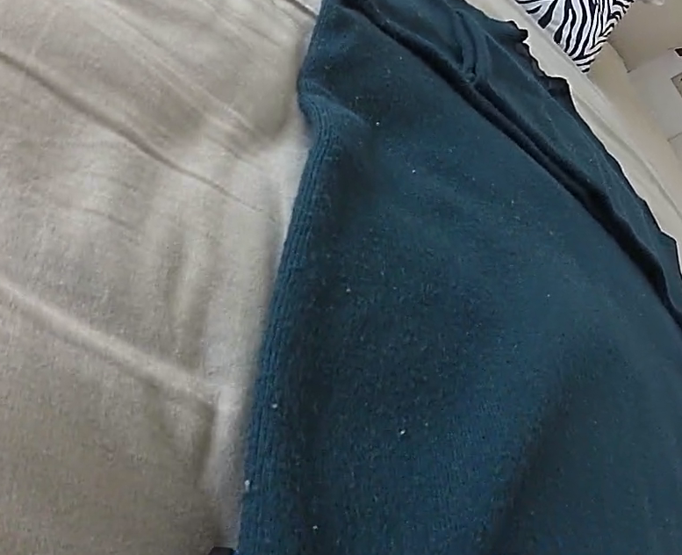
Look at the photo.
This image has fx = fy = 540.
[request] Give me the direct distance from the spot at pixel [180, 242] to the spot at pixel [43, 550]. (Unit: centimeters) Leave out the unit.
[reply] 7.7
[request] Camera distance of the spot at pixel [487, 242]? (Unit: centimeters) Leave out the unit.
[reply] 23.4
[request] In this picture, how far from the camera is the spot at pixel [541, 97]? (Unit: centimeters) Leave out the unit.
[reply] 41.2
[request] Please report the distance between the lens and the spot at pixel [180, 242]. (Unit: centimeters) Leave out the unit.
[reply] 12.9
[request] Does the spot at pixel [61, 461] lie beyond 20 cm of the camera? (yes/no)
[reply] No
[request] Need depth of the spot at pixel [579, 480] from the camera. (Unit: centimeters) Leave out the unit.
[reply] 19.1
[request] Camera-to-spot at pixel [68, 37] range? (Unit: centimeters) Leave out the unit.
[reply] 13.4
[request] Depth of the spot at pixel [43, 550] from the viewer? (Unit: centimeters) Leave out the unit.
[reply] 7.3
